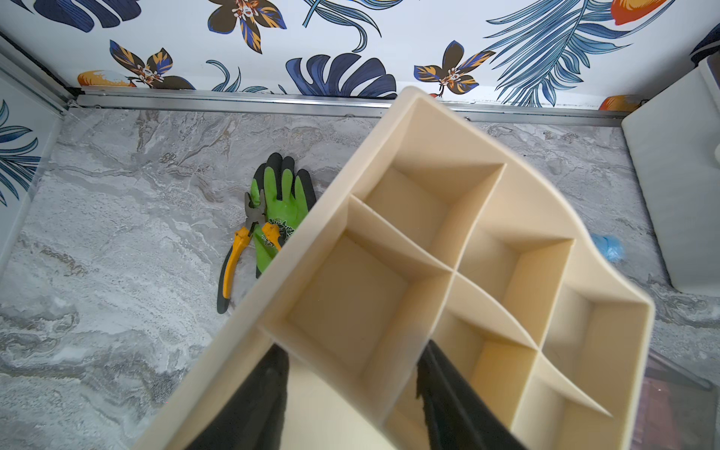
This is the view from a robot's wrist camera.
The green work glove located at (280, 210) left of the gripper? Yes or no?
yes
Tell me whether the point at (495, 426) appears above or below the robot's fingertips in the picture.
below
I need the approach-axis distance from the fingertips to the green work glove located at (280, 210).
roughly 268 mm
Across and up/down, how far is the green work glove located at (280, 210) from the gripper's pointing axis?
left by 108 mm, down by 76 mm
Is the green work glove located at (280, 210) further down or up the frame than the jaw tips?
up
